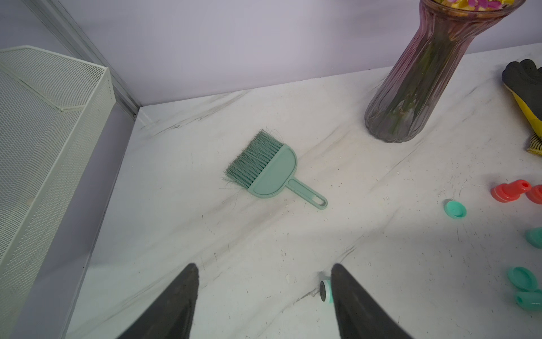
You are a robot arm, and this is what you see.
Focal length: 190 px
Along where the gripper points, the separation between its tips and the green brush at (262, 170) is 26.8 cm.
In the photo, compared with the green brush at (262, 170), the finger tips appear lower.
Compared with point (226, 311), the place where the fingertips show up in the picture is higher.
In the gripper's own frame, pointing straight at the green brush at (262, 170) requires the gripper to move down.
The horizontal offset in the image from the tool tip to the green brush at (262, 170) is 0.8 cm to the left.
